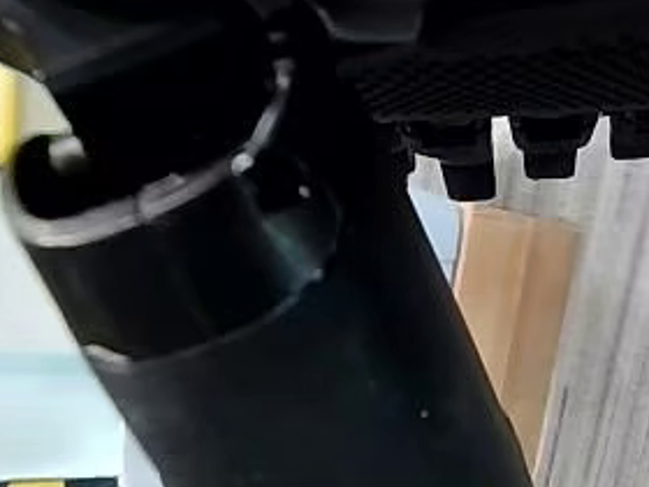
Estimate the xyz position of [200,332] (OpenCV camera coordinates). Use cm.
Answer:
(-1.2, 0.9, 7.3)

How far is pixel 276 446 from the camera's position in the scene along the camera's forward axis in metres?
0.08

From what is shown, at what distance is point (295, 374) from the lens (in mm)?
74

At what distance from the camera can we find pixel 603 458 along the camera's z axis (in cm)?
77.0

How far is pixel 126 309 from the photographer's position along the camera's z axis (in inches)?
2.84

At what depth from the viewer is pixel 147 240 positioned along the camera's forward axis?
0.226ft

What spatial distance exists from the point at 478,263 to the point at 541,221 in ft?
0.36

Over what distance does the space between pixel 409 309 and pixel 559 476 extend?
0.85 meters

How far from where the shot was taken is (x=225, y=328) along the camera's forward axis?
73mm

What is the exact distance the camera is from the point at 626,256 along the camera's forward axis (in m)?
0.79

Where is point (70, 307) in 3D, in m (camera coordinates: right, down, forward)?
(-0.024, 0.007, 0.074)

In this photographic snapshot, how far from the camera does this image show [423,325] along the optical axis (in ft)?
0.25

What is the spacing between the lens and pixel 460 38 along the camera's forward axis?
0.06 m

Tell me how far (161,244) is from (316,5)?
25 mm

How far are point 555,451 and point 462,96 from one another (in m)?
0.86

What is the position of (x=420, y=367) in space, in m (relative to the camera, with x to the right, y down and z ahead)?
(0.010, 0.013, 0.076)

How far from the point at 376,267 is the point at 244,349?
0.02 metres
